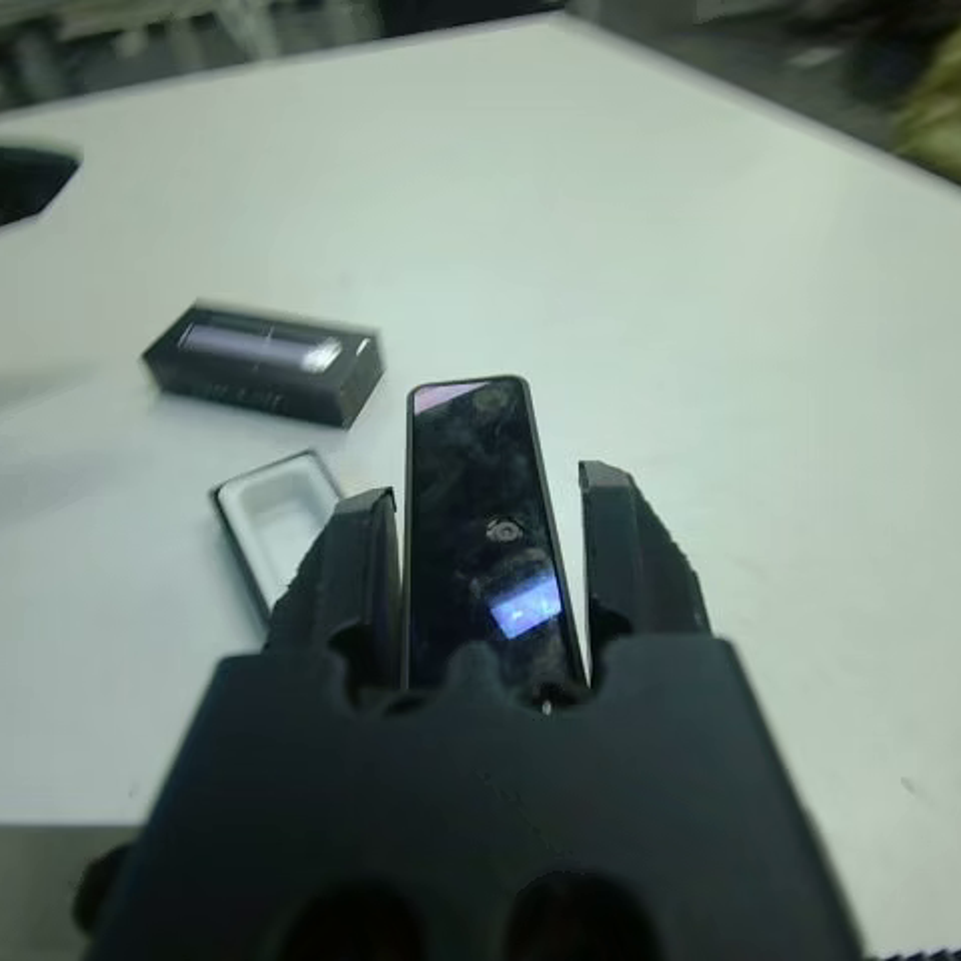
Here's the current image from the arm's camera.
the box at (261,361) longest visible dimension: 4.4 inches.
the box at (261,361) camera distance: 11.6 inches.
